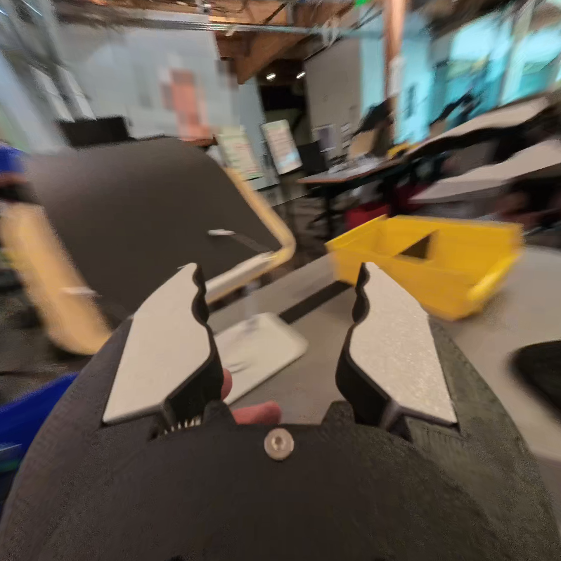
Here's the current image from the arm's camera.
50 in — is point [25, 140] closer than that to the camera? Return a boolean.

False

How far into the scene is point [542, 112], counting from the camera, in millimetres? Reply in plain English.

The depth of point [542, 112] is 196 mm.

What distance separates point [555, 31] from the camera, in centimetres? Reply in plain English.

Along the camera's viewing axis, point [555, 31] is 431.4 cm out.

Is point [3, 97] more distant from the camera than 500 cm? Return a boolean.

False

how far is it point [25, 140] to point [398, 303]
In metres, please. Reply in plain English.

Measured point to point, point [25, 140] and point [398, 303] are 4.078 m apart.

